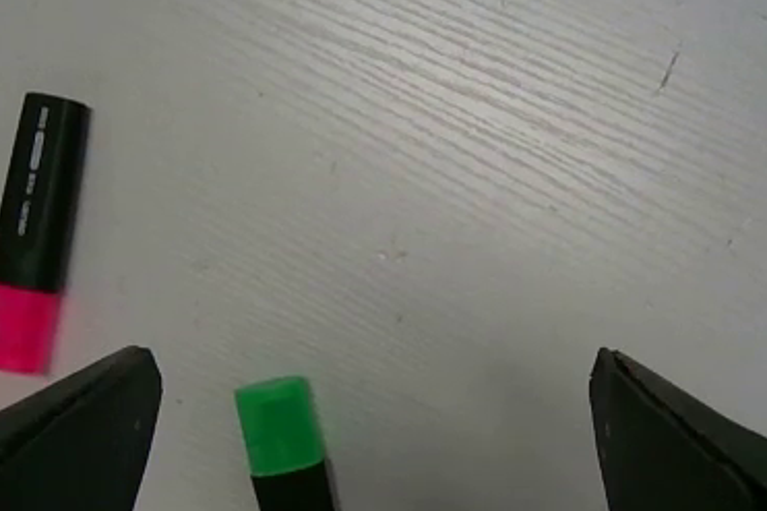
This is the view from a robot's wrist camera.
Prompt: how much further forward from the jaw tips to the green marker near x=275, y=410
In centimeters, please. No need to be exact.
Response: About 7 centimeters along the axis.

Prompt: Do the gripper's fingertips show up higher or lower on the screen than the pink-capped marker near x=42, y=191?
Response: In the image, the gripper's fingertips appear lower than the pink-capped marker near x=42, y=191.

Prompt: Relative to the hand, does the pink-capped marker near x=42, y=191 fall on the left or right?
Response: Left, no doubt.

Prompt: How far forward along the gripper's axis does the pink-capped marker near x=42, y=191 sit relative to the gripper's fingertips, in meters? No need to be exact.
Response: 0.13 meters more.

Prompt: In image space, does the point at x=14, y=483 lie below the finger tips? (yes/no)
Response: Yes.

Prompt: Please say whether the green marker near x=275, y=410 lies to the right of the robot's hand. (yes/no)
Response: no

